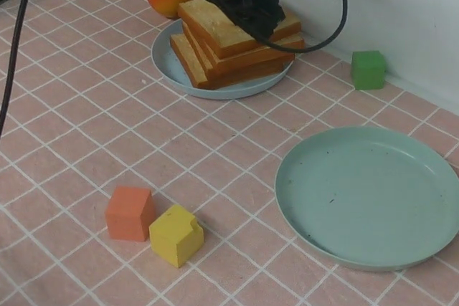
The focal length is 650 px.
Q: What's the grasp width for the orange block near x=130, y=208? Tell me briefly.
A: To grasp the orange block near x=130, y=208, the gripper must open about 5 cm.
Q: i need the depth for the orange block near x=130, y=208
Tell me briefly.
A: The range from the camera to the orange block near x=130, y=208 is 61 cm.
